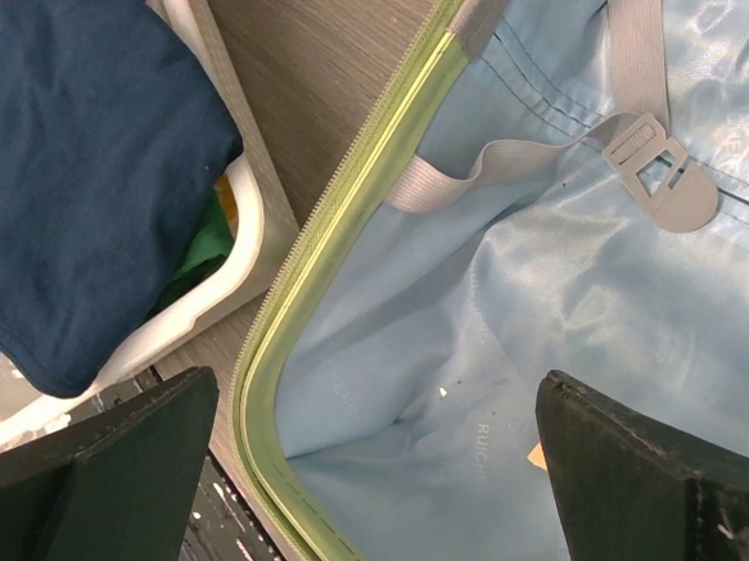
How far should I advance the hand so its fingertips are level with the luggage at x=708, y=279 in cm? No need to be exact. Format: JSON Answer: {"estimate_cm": 10}
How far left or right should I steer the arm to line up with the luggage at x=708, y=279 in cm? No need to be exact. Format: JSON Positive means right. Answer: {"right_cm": 16}
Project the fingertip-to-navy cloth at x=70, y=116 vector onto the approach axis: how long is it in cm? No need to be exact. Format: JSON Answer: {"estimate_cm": 17}
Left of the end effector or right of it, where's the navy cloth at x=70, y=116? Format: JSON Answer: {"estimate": "left"}
